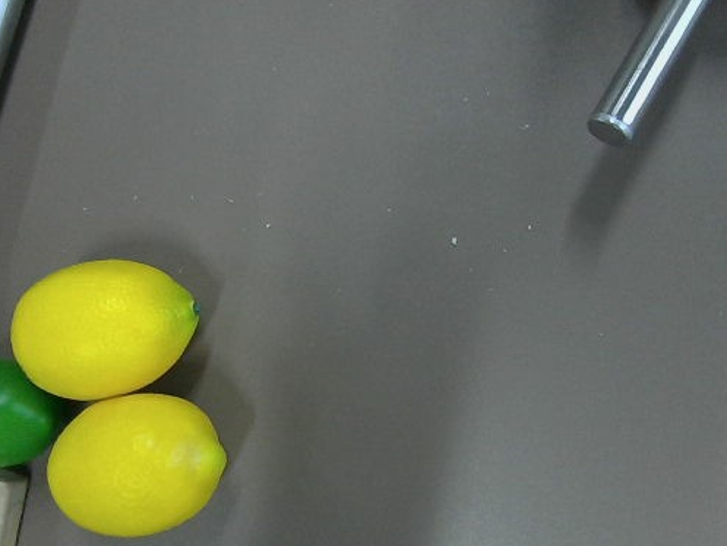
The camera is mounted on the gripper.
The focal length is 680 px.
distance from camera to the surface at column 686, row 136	31.7 centimetres
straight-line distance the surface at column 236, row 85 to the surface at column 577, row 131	17.9 centimetres
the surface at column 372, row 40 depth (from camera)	35.3 centimetres
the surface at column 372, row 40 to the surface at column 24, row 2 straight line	20.0 centimetres
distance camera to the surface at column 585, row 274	32.2 centimetres
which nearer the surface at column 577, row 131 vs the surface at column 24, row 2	the surface at column 577, row 131
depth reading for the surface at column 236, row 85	36.7 centimetres
